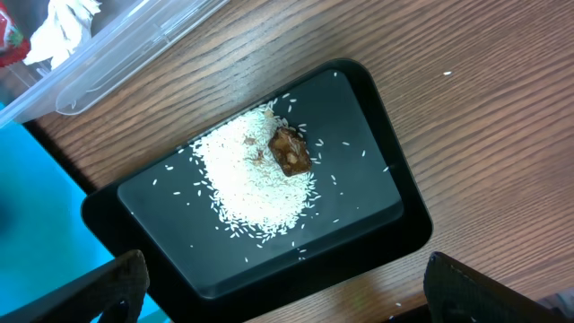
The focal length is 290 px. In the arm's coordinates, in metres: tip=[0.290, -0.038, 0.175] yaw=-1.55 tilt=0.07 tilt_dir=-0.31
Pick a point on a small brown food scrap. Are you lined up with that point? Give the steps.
Small brown food scrap: at (288, 147)
Where the gripper would land: (281, 132)
Offset right in the picture: about 0.006 m
Offset up in the picture: about -0.011 m
Picture right, in the arm's axes = (cos(yaw), sin(yaw)) = (cos(-1.55), sin(-1.55)) = (0.021, -1.000)
Picture up, in the arm's axes = (-sin(yaw), cos(yaw)) = (1.000, 0.021)
Move = offset right * picture right + offset up * picture up = 0.006 * (0.021, -1.000) + (-0.011) * (1.000, 0.021) = (-0.011, -0.006) m
New position = tip + move = (0.290, -0.038) + (-0.011, -0.006) = (0.279, -0.044) m
Distance to move = sqrt((-0.011)^2 + (-0.006)^2) = 0.013 m
Lined up (within 0.02 m)? 0.013 < 0.02, so yes
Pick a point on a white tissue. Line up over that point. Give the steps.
White tissue: at (63, 34)
Where the gripper would land: (281, 132)
Offset right in the picture: about -0.162 m
Offset up in the picture: about 0.078 m
Picture right, in the arm's axes = (cos(yaw), sin(yaw)) = (cos(-1.55), sin(-1.55)) = (0.021, -1.000)
Picture up, in the arm's axes = (-sin(yaw), cos(yaw)) = (1.000, 0.021)
Move = offset right * picture right + offset up * picture up = -0.162 * (0.021, -1.000) + 0.078 * (1.000, 0.021) = (0.075, 0.164) m
New position = tip + move = (0.290, -0.038) + (0.075, 0.164) = (0.365, 0.126) m
Distance to move = sqrt(0.075^2 + 0.164^2) = 0.180 m
Lined up before the move (within 0.02 m)? 0.180 >= 0.02, so no
